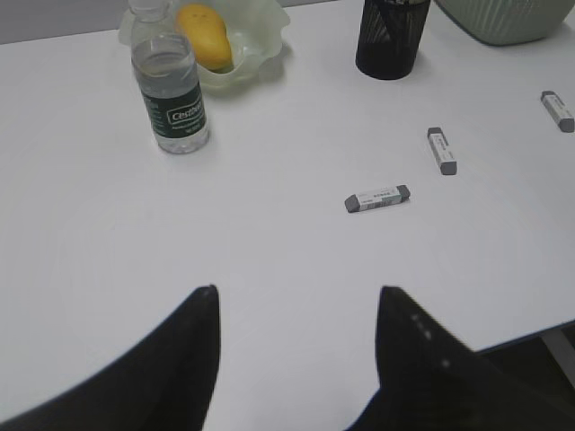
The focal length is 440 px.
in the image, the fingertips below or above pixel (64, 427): above
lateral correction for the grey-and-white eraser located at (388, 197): right
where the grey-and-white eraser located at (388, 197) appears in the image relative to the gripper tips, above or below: above
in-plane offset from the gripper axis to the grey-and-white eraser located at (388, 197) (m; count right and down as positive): [0.10, 0.08]
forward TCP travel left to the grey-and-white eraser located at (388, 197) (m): 0.31
